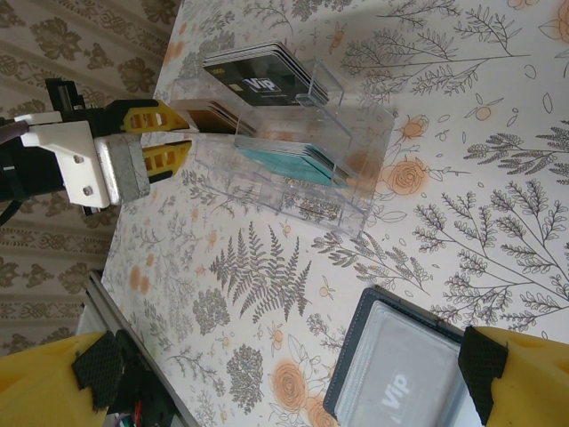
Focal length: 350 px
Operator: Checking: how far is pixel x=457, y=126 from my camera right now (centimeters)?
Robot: 24 centimeters
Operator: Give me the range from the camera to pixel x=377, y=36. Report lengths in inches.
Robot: 12 inches
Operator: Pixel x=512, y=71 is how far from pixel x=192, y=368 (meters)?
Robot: 0.42 meters
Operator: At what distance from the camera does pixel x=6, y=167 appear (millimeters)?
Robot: 230 millimeters
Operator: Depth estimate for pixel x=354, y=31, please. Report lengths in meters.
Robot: 0.32 meters
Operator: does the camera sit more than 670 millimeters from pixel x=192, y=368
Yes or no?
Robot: no
